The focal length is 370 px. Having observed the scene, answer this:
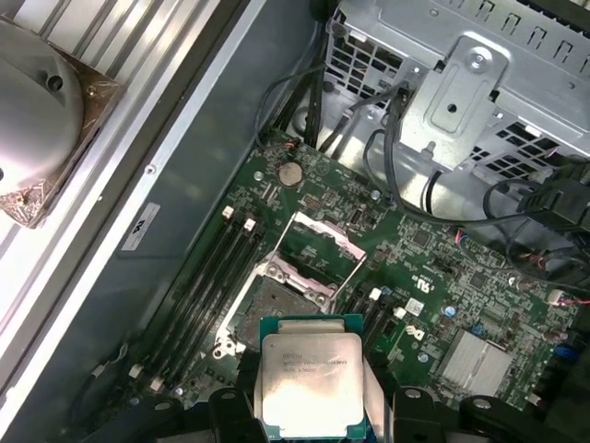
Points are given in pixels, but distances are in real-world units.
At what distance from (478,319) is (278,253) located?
17.6 centimetres

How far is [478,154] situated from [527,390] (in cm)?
19.8

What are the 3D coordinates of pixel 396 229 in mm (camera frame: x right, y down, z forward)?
(88, 3, 309)

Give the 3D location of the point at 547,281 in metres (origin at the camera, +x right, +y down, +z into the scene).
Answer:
(0.209, 0.046, 0.297)

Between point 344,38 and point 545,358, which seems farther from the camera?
point 545,358

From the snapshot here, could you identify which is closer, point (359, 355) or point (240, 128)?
point (359, 355)

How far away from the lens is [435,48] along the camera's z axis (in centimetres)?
23.7

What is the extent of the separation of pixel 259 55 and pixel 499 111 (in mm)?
160

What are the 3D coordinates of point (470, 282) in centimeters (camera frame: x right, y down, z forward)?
(14.9, 4.8, 30.4)

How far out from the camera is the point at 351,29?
24.2cm

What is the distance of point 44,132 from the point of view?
30.1 cm

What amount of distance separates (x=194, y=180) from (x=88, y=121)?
17.4cm

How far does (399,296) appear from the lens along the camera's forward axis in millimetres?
305

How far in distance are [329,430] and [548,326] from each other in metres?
0.246

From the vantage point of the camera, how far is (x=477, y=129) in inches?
9.11

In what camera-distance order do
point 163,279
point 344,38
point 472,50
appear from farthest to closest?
point 163,279
point 344,38
point 472,50

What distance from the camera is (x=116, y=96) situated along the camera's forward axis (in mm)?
339

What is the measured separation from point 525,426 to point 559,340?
0.254 metres

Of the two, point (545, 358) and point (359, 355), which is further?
point (545, 358)

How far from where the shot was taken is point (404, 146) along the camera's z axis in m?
0.234

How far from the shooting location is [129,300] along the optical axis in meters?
0.250

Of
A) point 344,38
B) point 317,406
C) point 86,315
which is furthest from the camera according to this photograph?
point 344,38

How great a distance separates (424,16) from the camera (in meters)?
0.238
